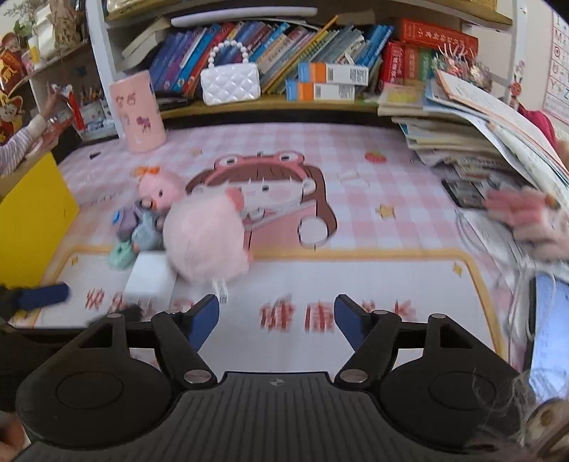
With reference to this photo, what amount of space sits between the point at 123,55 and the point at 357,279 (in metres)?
0.688

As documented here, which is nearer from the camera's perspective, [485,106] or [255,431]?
[255,431]

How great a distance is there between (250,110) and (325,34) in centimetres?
24.1

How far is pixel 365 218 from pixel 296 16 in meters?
0.466

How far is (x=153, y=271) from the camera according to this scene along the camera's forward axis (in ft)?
0.733

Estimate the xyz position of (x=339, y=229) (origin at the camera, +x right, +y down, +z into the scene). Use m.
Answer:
(0.070, -0.008, 0.283)

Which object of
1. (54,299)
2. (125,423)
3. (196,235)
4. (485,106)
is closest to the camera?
(125,423)

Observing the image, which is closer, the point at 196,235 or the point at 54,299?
the point at 196,235

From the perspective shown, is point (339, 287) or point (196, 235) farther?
point (339, 287)

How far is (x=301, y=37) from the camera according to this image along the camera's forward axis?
0.447 meters

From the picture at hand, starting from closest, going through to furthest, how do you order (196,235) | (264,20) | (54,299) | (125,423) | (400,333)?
(125,423)
(400,333)
(196,235)
(54,299)
(264,20)

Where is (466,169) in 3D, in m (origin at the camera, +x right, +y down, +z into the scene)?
(0.300, -0.105, 0.329)

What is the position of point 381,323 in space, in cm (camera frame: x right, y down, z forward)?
(3.7, 3.0, 8.4)

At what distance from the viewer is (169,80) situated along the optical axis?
53.3cm

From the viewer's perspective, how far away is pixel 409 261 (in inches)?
9.58

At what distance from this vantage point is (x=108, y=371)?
0.167ft

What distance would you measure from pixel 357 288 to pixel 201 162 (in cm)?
31.6

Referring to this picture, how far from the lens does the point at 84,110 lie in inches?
25.23

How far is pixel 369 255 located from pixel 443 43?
55.3 centimetres

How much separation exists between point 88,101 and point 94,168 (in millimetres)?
443

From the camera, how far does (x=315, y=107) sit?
494mm

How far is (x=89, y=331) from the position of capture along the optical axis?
0.069m

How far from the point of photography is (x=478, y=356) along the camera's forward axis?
53 millimetres
